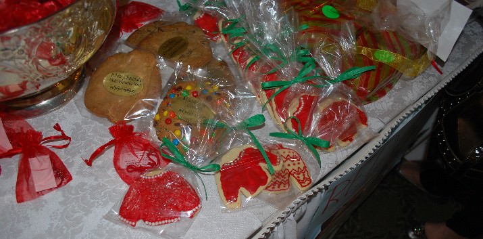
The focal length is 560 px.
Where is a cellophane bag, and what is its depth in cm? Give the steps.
Location: (198, 108)
Opposite edges: (173, 143), (228, 68)
Span in pixels = √((228 - 173)² + (143 - 68)²) = 93 px
Actual span ≈ 13.2 cm
Depth = focal length × actual span / span in pixels = 560 × 13.2 / 93 = 79.5 cm
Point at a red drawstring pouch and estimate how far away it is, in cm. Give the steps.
Location: (130, 152)
Opposite edges: (107, 142), (162, 166)
Span in pixels = √((162 - 107)² + (166 - 142)²) = 60 px
Actual span ≈ 8.3 cm
Depth = focal length × actual span / span in pixels = 560 × 8.3 / 60 = 77.5 cm
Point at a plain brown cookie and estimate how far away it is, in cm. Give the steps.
Location: (122, 84)
Opposite edges: (87, 108), (155, 60)
Span in pixels = √((155 - 87)² + (108 - 60)²) = 83 px
Actual span ≈ 12.0 cm
Depth = focal length × actual span / span in pixels = 560 × 12.0 / 83 = 81.0 cm
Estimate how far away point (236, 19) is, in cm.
89.1
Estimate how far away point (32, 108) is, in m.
0.810
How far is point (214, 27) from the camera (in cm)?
93.2
